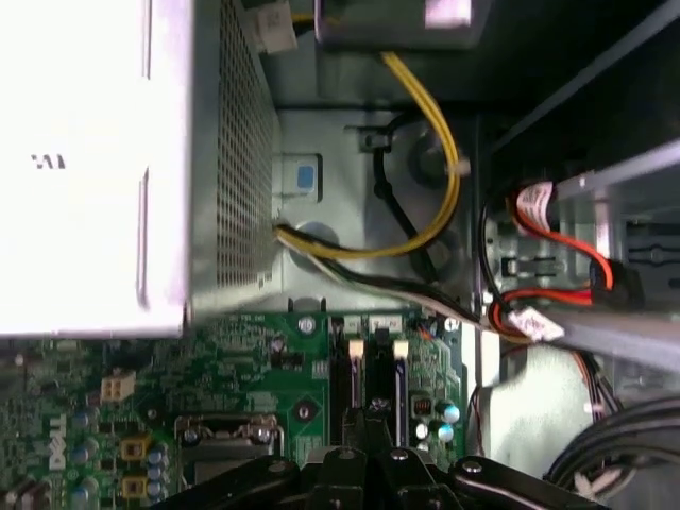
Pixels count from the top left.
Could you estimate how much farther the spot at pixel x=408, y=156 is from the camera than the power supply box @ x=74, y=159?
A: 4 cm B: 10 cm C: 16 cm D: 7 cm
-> C
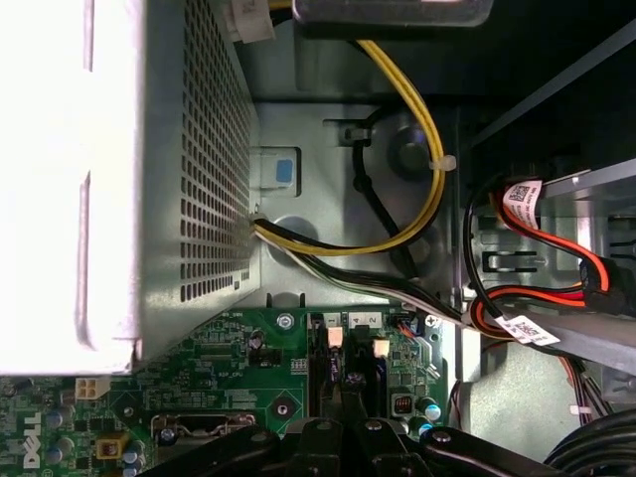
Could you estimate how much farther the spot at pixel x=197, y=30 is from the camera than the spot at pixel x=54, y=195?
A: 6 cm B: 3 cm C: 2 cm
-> B
